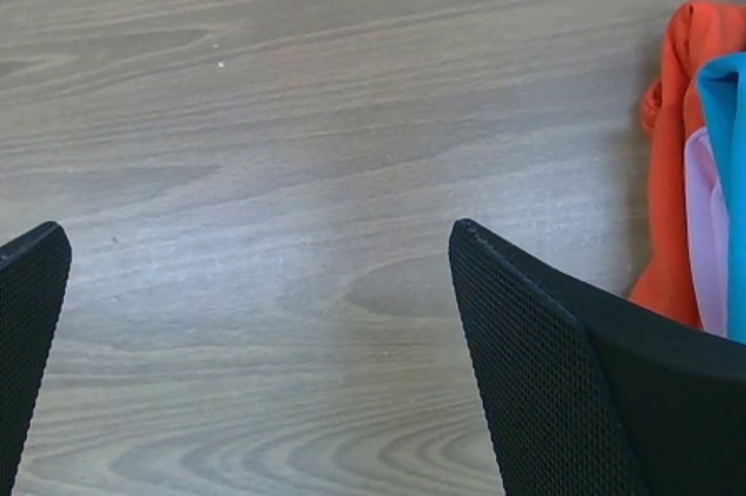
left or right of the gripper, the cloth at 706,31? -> Should be right.
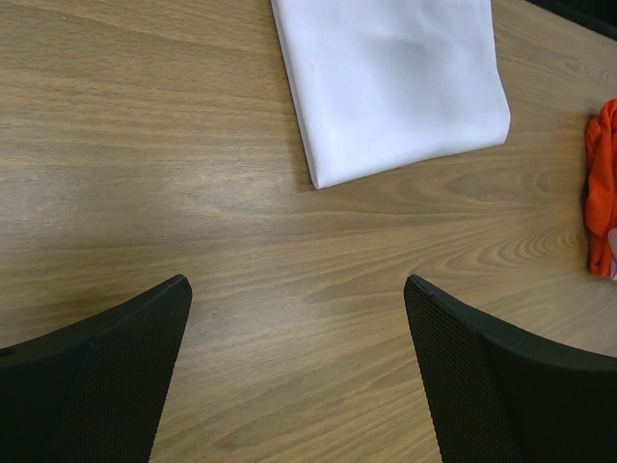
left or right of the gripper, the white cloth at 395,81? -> Should be right.
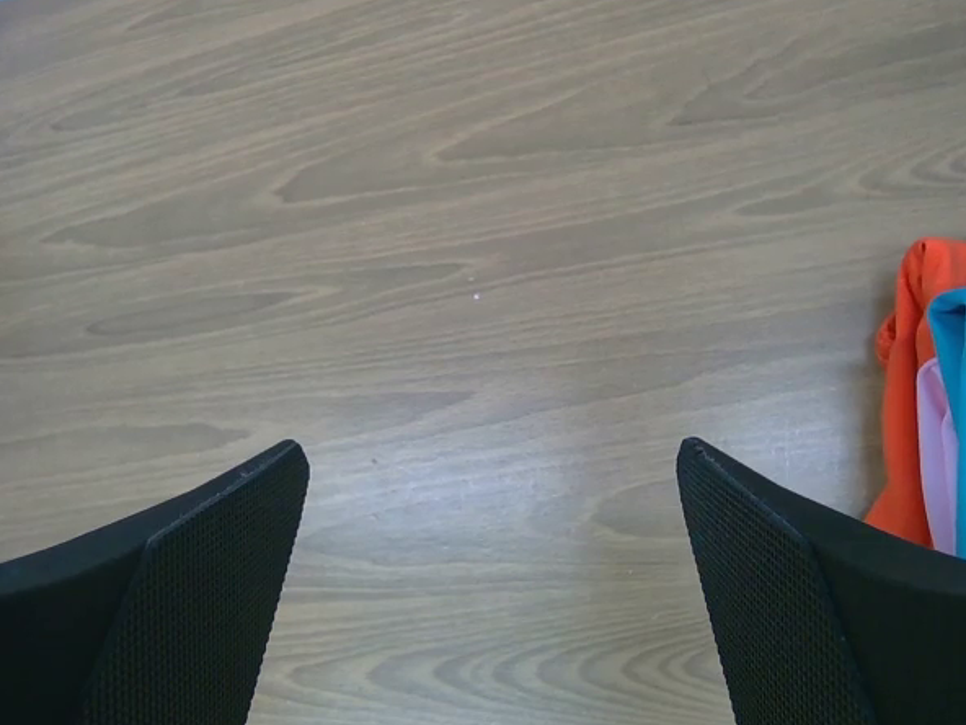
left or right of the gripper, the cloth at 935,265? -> Should be right.
